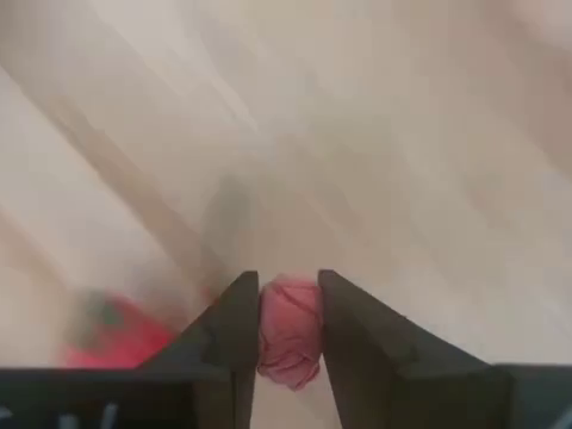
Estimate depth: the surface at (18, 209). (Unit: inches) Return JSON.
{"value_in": 6}
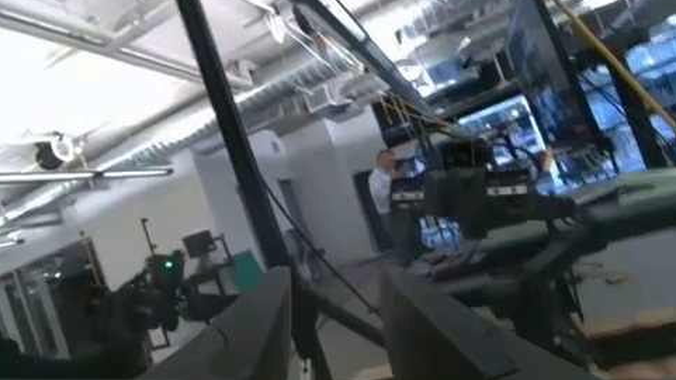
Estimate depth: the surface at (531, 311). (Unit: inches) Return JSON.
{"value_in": 27}
